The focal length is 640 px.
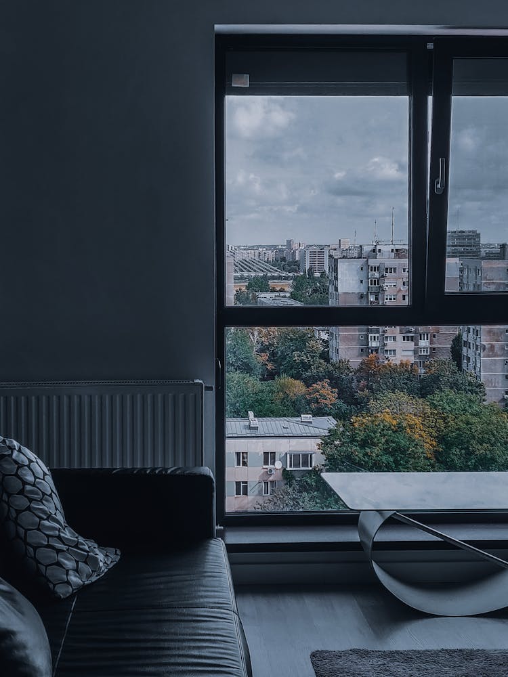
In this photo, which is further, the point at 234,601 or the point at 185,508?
the point at 185,508

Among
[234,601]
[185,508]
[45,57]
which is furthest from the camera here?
[45,57]

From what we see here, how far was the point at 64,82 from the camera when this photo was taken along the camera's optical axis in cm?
287

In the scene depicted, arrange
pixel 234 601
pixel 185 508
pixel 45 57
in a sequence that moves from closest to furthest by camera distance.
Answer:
pixel 234 601
pixel 185 508
pixel 45 57

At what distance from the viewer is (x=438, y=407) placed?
3195mm

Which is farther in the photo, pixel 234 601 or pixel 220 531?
pixel 220 531

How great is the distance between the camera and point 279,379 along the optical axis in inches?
124

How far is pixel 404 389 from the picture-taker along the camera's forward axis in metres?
3.19

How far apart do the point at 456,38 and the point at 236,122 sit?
1.10 m

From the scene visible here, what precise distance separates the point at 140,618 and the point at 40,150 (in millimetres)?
2080

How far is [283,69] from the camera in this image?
3.04 meters

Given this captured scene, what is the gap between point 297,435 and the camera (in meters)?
3.15

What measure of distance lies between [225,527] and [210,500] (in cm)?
92

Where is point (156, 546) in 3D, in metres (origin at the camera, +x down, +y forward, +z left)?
(0.71, 2.19, 0.33)

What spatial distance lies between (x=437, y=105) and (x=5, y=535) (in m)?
2.54

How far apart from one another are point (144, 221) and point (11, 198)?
0.60 metres

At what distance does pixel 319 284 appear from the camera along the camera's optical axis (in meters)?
3.12

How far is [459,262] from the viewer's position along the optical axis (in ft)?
10.2

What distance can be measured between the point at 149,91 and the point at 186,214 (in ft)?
1.88

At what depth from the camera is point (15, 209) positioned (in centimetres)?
289

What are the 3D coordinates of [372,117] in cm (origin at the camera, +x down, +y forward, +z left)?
(-105, 307, -57)

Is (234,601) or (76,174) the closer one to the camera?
(234,601)

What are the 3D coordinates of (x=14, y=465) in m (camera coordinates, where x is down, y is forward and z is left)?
(0.39, 1.96, 0.73)
